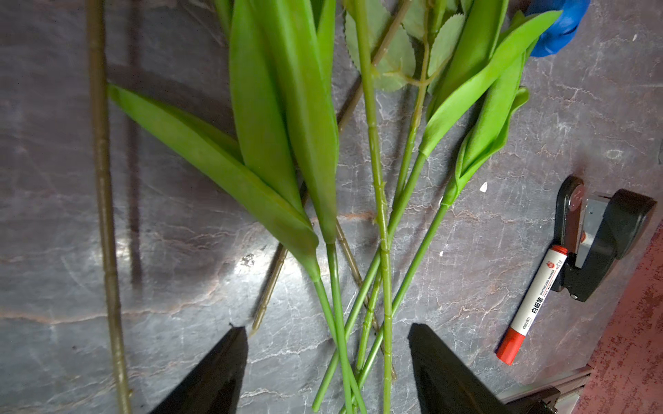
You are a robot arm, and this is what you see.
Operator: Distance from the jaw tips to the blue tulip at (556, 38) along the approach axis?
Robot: Around 11.4 centimeters to go.
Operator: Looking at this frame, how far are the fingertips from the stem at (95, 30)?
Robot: About 13.3 centimeters from the stem at (95, 30).
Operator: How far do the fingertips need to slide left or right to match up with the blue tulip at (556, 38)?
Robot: Best guess: 14.5 centimeters right.
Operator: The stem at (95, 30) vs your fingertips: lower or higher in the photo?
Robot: The stem at (95, 30) is higher in the photo.
